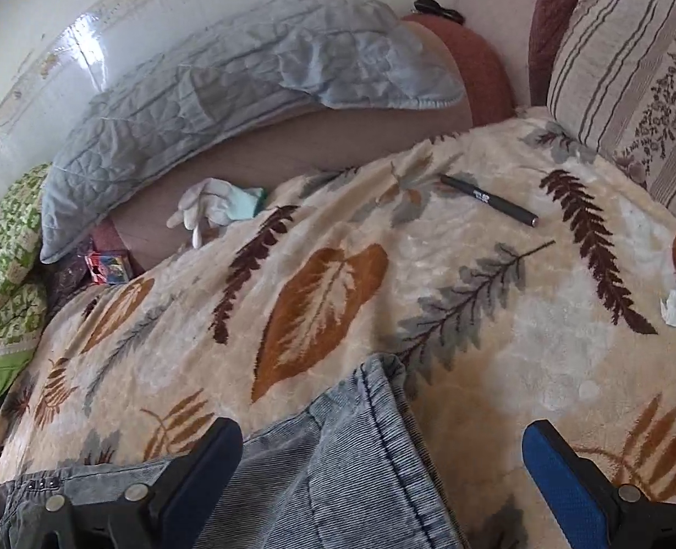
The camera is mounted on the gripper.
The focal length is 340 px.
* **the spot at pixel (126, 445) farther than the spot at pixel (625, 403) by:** 118 mm
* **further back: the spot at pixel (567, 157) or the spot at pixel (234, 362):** The spot at pixel (567, 157)
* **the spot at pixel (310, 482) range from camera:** 159 mm
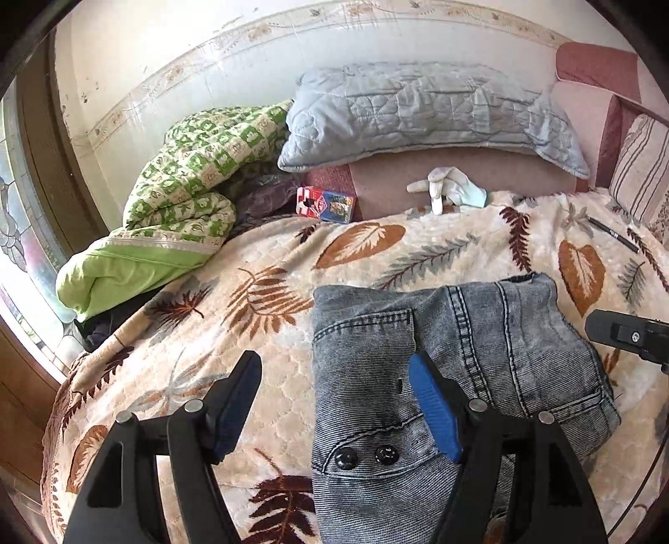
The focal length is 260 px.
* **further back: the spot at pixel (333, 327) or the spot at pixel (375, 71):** The spot at pixel (375, 71)
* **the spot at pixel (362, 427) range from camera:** 138 mm
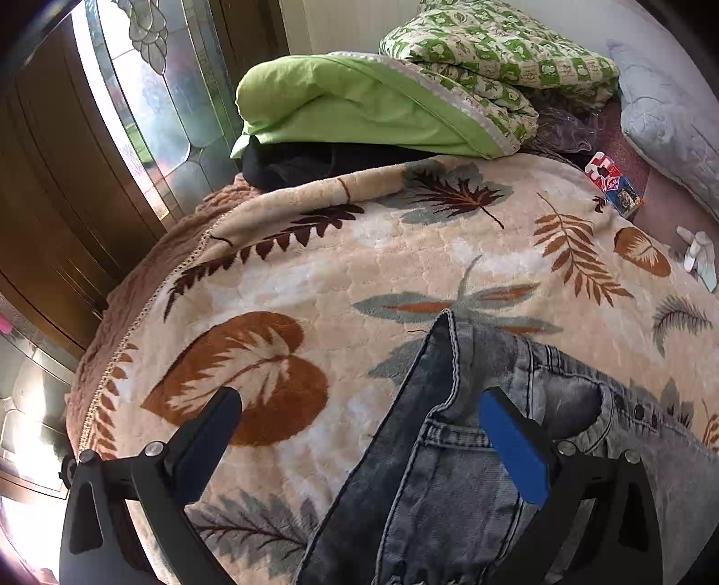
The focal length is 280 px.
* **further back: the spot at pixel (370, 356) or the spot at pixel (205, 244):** The spot at pixel (205, 244)
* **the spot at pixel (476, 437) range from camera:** 125 mm
